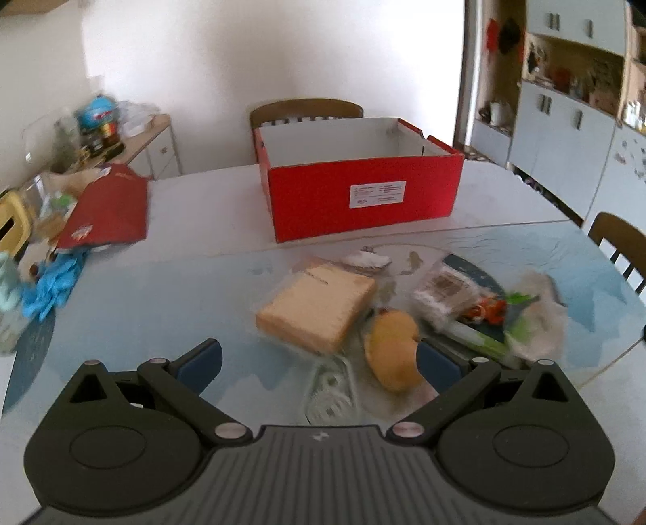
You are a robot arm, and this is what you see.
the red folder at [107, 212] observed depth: 42.8 centimeters
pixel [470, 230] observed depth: 42.1 centimeters
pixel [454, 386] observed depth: 7.7 centimeters
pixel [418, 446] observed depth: 5.4 centimeters
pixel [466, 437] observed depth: 5.2 centimeters
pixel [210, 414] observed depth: 6.6 centimeters
